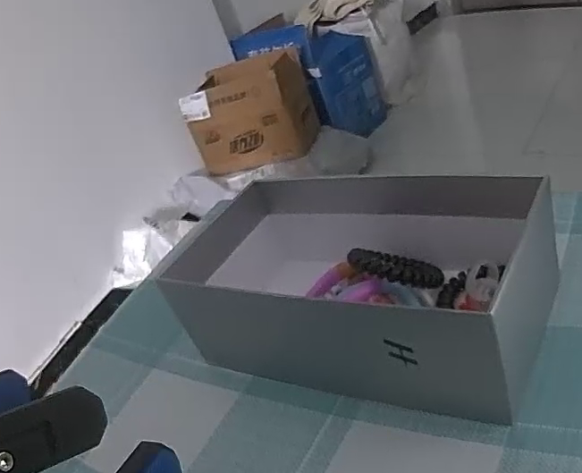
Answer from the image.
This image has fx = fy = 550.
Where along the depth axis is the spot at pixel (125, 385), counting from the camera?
0.318 metres

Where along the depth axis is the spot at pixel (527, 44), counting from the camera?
1.784 metres

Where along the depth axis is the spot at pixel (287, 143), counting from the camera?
1.225 metres

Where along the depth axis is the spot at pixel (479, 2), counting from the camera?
2.290 metres

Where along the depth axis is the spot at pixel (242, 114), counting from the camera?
1.210 metres

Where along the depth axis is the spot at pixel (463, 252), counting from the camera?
0.278 metres

